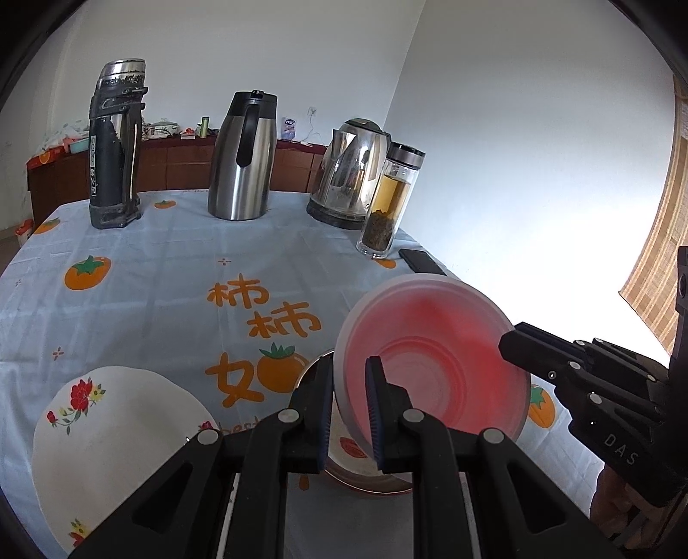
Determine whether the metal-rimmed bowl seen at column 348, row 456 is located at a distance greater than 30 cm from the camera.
No
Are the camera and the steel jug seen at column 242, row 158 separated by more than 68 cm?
No
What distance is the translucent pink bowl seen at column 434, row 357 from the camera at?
17.1 cm
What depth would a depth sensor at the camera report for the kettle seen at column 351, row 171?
52.7 cm
